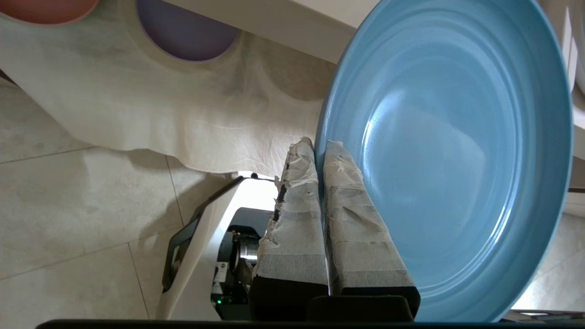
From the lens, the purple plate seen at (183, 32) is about 573 mm away.
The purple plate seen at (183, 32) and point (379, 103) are 542 mm apart.
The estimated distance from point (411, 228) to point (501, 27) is 126 mm.
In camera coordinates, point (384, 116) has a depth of 161 mm.
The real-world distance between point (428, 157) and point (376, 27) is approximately 81 mm.
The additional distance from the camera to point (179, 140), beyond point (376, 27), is 513 mm.
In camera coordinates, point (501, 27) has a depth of 167 mm.
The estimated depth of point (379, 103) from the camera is 158 mm.
